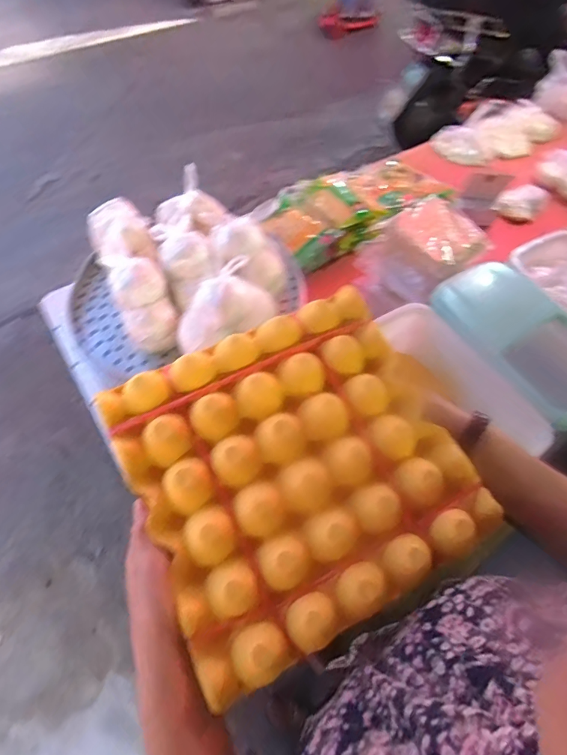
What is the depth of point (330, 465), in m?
0.371
